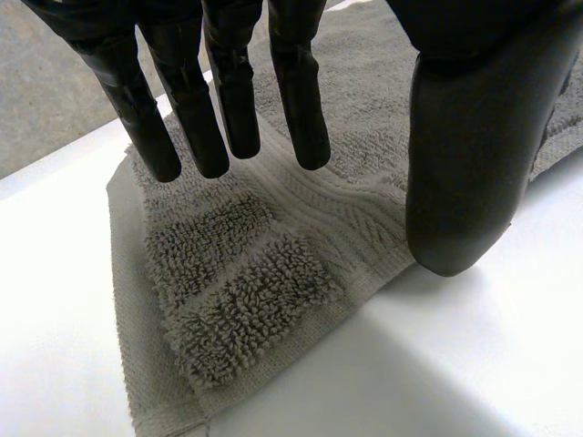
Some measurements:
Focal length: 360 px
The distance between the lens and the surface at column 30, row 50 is 47 cm.
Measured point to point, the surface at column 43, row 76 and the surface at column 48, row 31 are 6 cm apart.
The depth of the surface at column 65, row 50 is 48 cm.
